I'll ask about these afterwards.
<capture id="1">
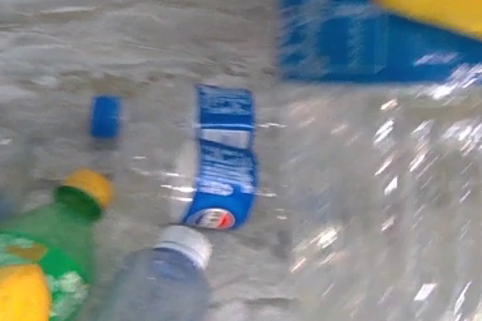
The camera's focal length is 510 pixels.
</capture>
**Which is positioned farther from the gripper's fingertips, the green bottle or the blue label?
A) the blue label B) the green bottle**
A)

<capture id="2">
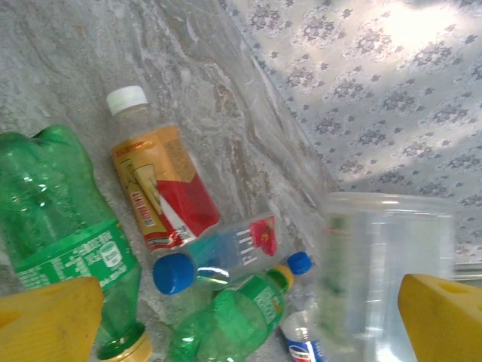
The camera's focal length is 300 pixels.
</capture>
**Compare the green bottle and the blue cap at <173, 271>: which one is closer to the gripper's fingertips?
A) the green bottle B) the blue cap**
A)

